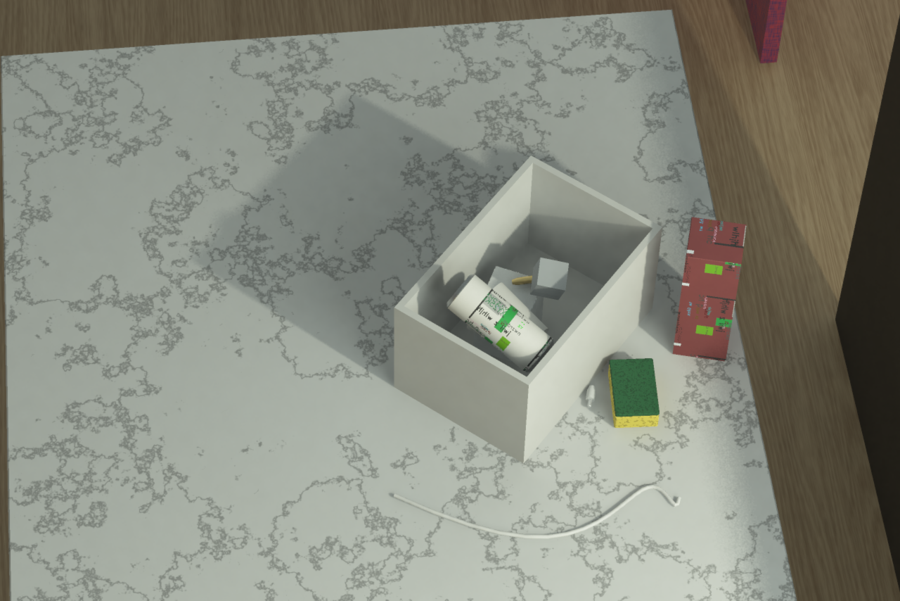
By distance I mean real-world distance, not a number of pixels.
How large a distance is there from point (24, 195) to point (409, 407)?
0.62m

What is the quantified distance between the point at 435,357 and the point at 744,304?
1307mm

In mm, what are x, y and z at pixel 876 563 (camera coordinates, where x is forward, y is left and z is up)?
(4375, -665, -410)

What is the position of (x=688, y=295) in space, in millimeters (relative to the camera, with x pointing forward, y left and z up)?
(3519, -299, 7)

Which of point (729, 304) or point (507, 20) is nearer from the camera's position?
point (729, 304)

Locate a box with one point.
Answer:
(709, 288)

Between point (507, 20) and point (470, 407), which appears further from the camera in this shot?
point (507, 20)

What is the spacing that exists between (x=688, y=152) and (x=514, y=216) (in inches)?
12.84

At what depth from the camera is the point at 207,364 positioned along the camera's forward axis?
360.2 cm

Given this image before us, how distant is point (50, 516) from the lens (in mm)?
3459

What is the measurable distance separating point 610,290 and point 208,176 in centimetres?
63.0

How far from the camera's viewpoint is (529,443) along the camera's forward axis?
11.479 ft

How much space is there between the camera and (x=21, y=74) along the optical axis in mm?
3893

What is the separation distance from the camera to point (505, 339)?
342.5cm

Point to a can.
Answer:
(500, 323)

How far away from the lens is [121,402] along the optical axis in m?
3.56

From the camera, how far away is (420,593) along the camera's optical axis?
3.40 metres

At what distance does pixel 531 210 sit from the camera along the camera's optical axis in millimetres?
3666
